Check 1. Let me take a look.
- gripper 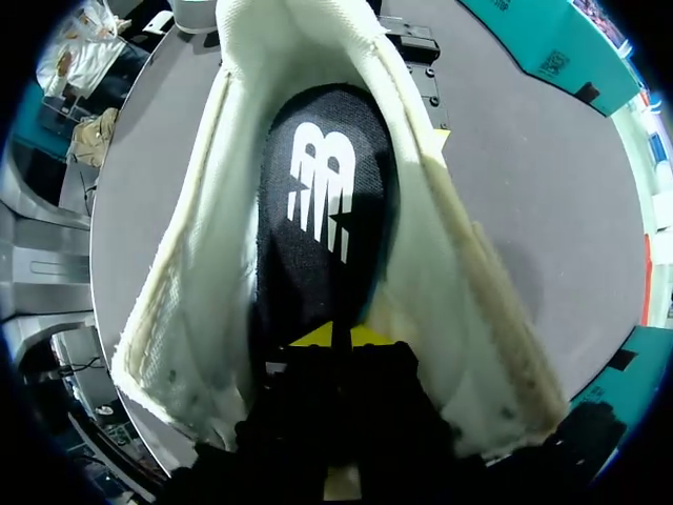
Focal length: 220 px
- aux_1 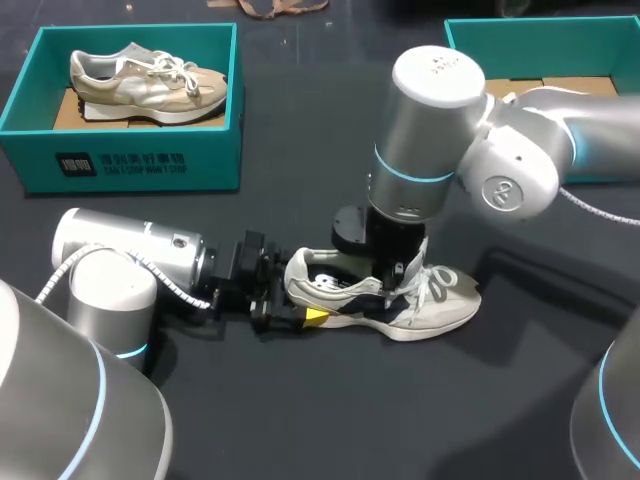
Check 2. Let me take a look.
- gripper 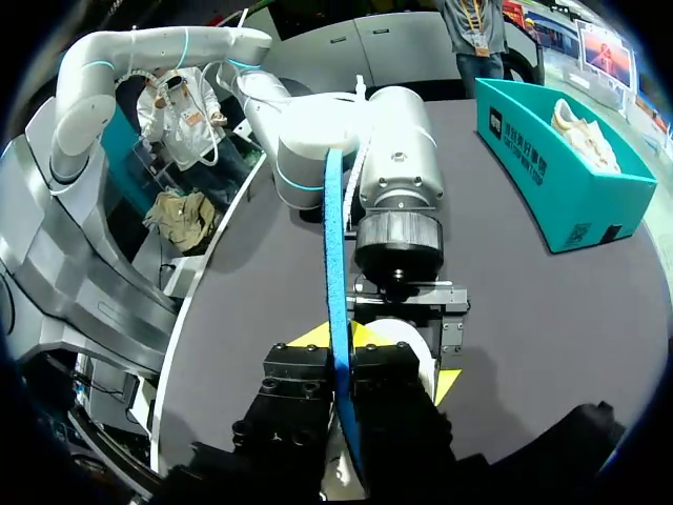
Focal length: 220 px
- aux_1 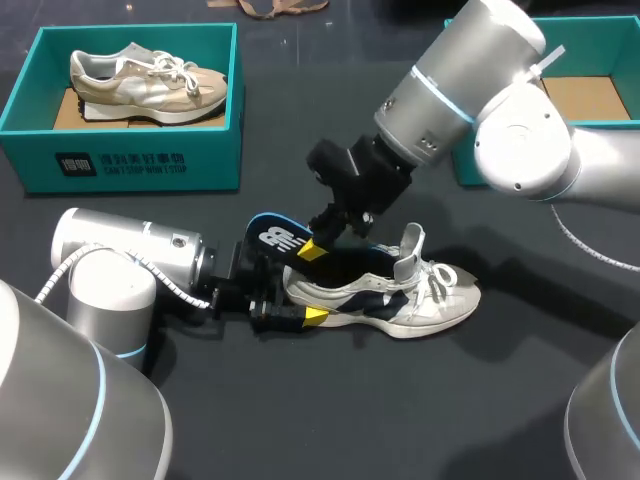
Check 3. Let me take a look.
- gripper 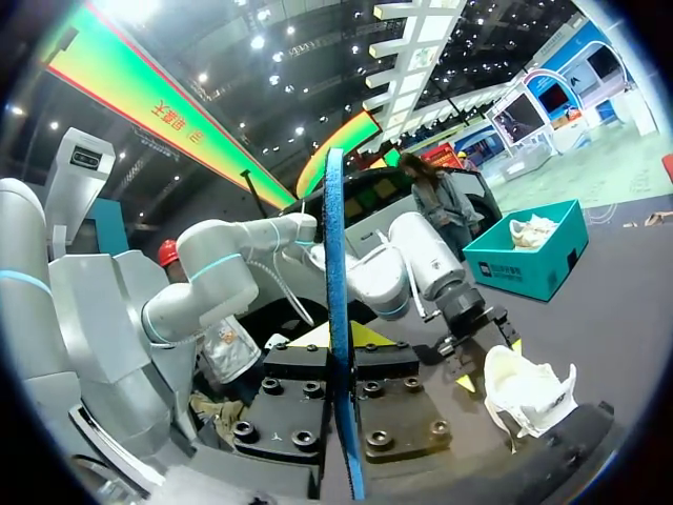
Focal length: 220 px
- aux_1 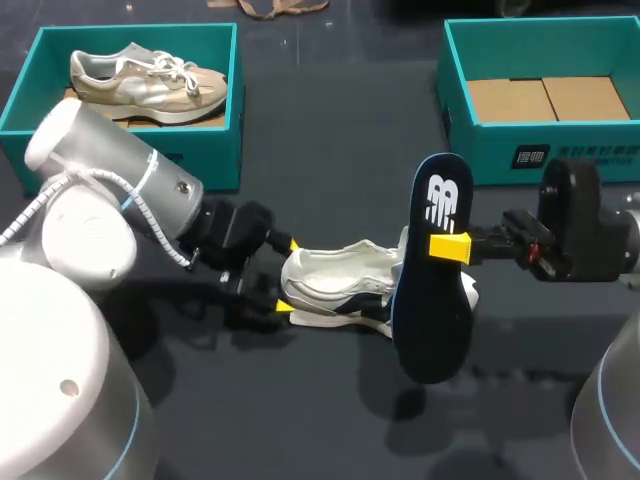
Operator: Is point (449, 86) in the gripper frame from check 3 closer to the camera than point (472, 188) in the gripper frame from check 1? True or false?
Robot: false
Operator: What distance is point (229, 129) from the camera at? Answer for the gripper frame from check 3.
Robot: 492.4 cm
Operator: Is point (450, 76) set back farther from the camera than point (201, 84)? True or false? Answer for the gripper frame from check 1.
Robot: false
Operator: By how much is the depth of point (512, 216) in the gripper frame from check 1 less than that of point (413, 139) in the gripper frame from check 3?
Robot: 714.9 cm
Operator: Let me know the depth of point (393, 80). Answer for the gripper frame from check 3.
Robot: 555.2 cm
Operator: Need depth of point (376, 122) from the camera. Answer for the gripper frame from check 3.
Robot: 637.2 cm
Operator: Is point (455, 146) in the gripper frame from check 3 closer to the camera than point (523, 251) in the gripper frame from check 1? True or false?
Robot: false
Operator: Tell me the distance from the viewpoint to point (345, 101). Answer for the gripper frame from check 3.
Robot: 608.5 cm
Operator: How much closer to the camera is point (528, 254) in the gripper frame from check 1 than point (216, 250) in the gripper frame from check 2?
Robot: 31.7 cm
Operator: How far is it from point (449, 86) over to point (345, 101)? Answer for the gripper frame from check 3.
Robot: 416.6 cm
